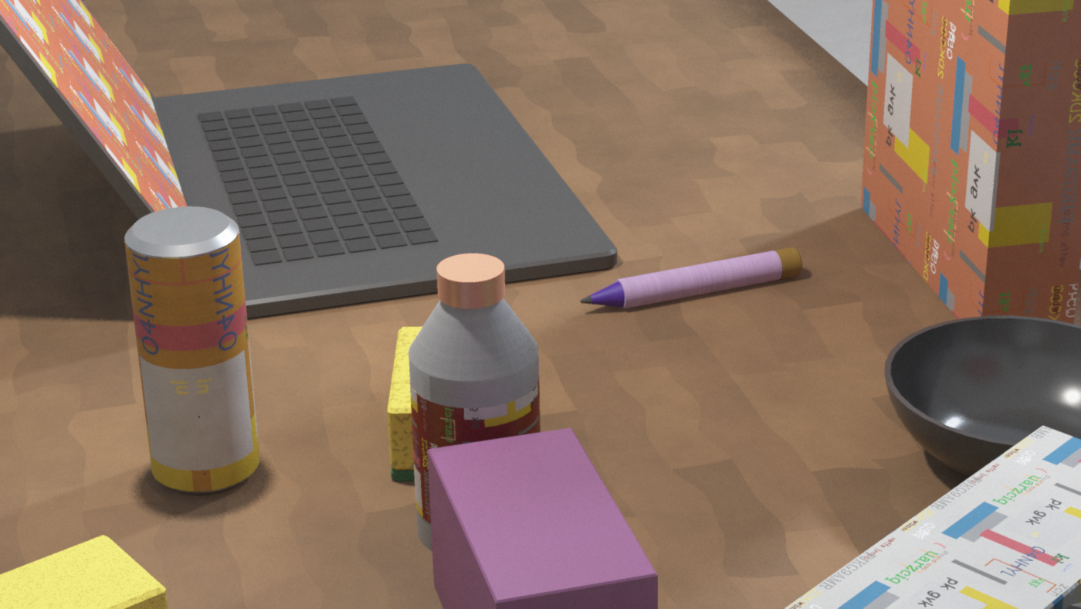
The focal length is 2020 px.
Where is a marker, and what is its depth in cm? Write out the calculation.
Position in the image: (699, 279)
Endpoints: (581, 301), (801, 260)
Size in pixels = sqrt((801 - 581)**2 + (301 - 260)**2) = 224 px
True size ~ 13.7 cm
Distance from the camera = focal length * true size / size in pixels = 2020 * 13.7 / 224 = 123.5 cm
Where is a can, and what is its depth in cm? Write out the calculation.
Position in the image: (193, 348)
Endpoints: (178, 207), (212, 494)
Size in pixels = sqrt((212 - 178)**2 + (494 - 207)**2) = 289 px
True size ~ 14.0 cm
Distance from the camera = focal length * true size / size in pixels = 2020 * 14.0 / 289 = 97.9 cm
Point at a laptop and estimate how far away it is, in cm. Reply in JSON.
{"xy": [317, 168], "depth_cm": 132.7}
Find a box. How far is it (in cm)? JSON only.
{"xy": [531, 529], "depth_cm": 82.1}
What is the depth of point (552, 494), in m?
0.845
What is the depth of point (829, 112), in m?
1.439
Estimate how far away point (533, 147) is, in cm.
135.5
